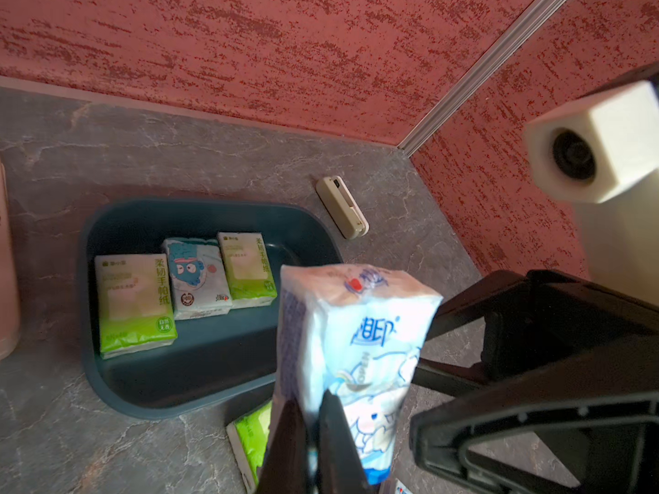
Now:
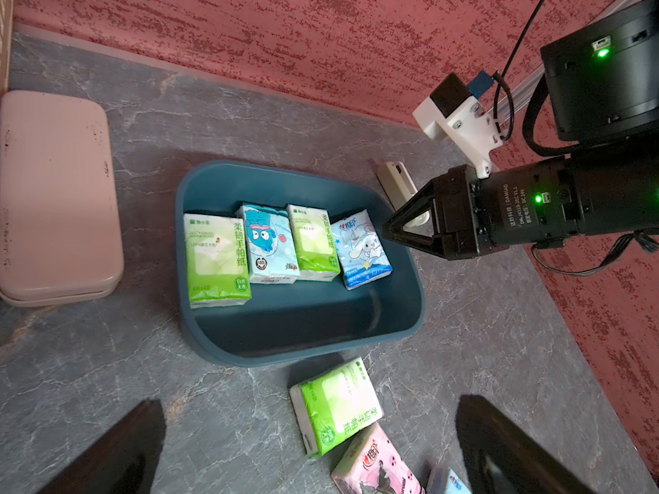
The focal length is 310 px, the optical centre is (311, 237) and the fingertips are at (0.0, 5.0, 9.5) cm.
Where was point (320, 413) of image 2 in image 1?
[257, 450]
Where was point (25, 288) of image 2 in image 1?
out of view
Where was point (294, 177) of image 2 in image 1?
[220, 205]
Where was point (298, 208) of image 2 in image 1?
[228, 235]
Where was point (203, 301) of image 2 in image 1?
[120, 349]
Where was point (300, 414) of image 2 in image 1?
[238, 453]
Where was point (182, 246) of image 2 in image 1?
[91, 293]
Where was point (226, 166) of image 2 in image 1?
[140, 201]
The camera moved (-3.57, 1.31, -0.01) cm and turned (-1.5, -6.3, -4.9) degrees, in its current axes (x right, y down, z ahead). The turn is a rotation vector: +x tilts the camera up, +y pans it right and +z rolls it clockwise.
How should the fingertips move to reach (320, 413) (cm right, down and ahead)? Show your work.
In image 1: (257, 450)
Lens distortion: small
With the camera's turn undone = (257, 450) rotated by (1.5, 6.3, 4.9) degrees = (275, 431)
Disparity in x = 275 - 320 = -45 px
Pixels from centre = 275 - 311 = -36 px
Depth = (focal length * move right - pixels from centre * move ahead) / disparity = (310 * (-3.57) - (-36) * (-0.01)) / (-45) = (-1106.7 - 0.36) / (-45) = -1107.06 / (-45) = 24.6 cm
Right of the camera: about 0.7 cm
Down from the camera: about 13.0 cm
Offset = (right, down, depth) - fingertips = (0.7, 13.0, 24.6) - (0.0, 5.0, 9.5) = (0.7, 8.0, 15.1) cm
Between the fingers? no
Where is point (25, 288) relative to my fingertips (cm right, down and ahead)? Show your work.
In image 1: out of view, so can't triangulate
Estimated depth: about 19.5 cm
Right of the camera: about -18.0 cm
Down from the camera: about 3.0 cm
Offset = (right, down, depth) - fingertips = (-18.0, 3.0, 19.5) - (0.0, 5.0, 9.5) = (-18.0, -2.0, 10.0) cm
Between the fingers? no
